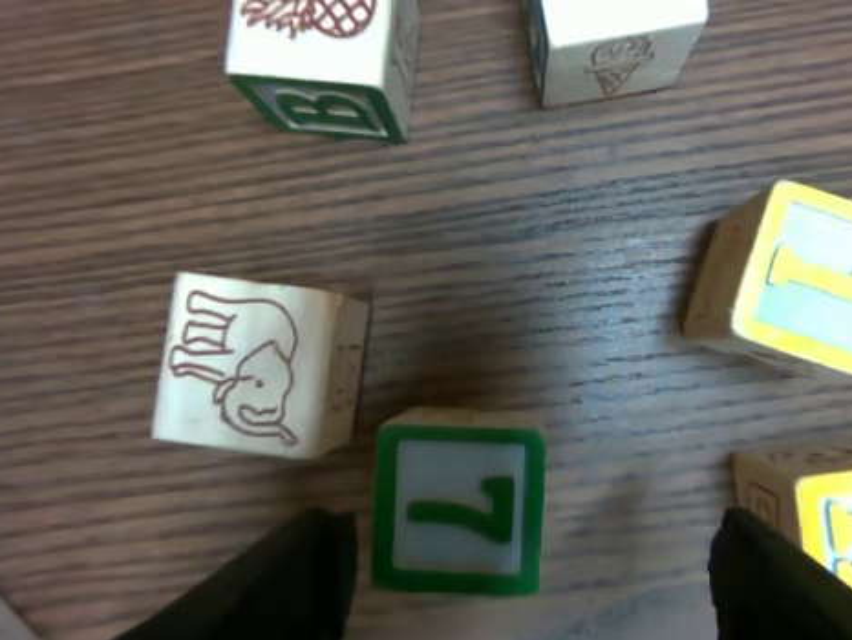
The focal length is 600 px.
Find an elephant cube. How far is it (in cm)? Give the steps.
Position in the image: (255, 359)
Edges: (249, 452), (271, 284)
Apparent size = sqrt((271 - 249)^2 + (452 - 284)^2) = 169 px
Real size ≈ 3.0 cm
Distance from the camera = focal length * real size / apparent size = 600 * 3.0 / 169 = 10.7 cm
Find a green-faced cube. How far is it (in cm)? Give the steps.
Position in the image: (457, 501)
Edges: (375, 498), (541, 504)
Apparent size = sqrt((541 - 375)^2 + (504 - 498)^2) = 166 px
Real size ≈ 2.9 cm
Distance from the camera = focal length * real size / apparent size = 600 * 2.9 / 166 = 10.5 cm
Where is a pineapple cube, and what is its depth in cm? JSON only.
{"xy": [322, 66], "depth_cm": 10.9}
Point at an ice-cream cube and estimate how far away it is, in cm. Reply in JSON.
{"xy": [615, 44], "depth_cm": 11.2}
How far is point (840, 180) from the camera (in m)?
0.137
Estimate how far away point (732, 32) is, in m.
0.140
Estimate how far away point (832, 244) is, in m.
0.105
